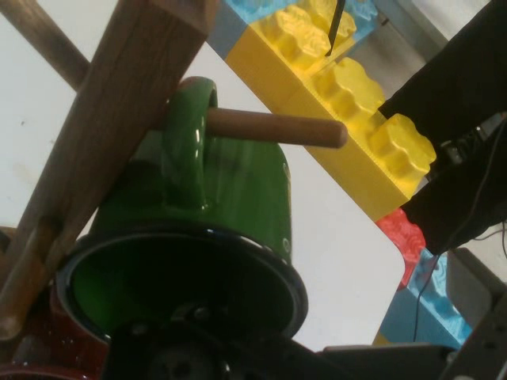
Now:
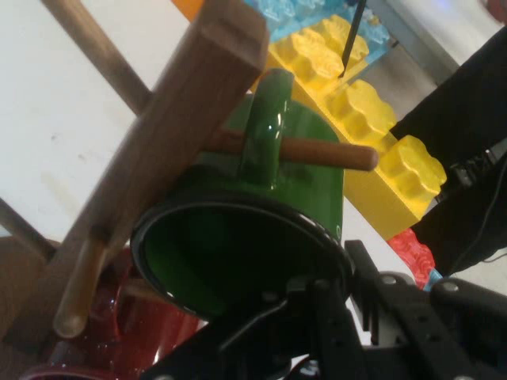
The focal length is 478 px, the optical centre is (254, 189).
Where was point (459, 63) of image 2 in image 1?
[448, 38]
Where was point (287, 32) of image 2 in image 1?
[272, 10]
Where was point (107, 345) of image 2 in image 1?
[73, 340]
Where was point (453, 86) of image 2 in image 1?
[442, 62]
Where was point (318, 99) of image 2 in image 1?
[304, 79]
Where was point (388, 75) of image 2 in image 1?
[378, 54]
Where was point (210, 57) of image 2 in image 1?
[146, 18]
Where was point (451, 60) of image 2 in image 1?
[440, 35]
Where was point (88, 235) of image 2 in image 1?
[36, 226]
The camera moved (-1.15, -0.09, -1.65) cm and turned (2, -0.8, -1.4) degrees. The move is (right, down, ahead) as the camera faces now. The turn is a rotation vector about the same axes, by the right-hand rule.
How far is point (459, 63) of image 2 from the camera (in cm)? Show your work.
In image 1: (448, 38)
Lens distortion: small
Corrected for the turn = (448, 38) rotated by (-2, 0.8, 1.4) degrees = (457, 60)
Shift in y = 60 - 63 = -3 px, too small to triangulate
Depth by eye ≈ 126.6 cm
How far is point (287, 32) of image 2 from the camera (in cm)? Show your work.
In image 1: (272, 10)
Lens distortion: small
Corrected for the turn = (272, 10) rotated by (-2, 0.8, 1.4) degrees = (283, 29)
Shift in x = 283 - 287 = -4 px, too small to triangulate
Depth by eye ≈ 95.5 cm
